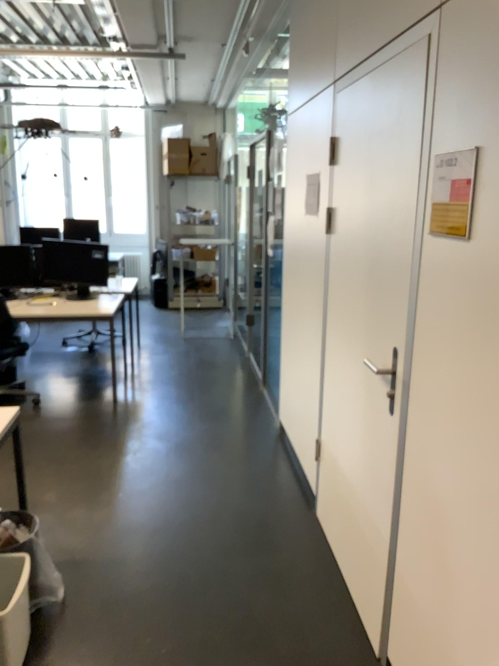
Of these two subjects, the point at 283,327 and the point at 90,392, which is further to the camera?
the point at 90,392

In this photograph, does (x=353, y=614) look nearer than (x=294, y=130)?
Yes

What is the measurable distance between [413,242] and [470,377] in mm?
493

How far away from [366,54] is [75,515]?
2477 mm

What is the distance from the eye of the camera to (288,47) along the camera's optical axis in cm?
348

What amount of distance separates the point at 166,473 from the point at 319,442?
3.33 feet

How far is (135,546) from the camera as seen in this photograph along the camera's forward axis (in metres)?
2.60

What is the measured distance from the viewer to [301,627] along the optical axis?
2141 mm

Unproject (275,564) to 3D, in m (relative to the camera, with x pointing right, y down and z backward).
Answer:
(0.12, 1.06, -2.48)

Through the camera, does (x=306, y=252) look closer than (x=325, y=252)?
No

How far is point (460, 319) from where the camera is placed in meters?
1.38

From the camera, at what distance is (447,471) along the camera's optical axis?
146 centimetres

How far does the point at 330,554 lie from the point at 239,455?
3.64 feet

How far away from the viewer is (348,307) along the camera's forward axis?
233 centimetres

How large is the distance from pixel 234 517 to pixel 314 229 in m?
1.59

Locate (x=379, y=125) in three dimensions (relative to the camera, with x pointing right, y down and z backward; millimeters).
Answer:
(449, -687, -1921)

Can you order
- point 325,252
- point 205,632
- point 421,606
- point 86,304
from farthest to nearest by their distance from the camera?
point 86,304
point 325,252
point 205,632
point 421,606

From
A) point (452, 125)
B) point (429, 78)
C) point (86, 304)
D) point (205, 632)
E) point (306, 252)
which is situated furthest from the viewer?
point (86, 304)

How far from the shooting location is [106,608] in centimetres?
220

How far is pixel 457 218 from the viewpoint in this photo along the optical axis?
135cm

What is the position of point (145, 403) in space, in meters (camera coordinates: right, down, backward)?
(-0.80, 0.60, -4.36)

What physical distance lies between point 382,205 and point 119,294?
3132 millimetres

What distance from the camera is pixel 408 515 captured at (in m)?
1.73
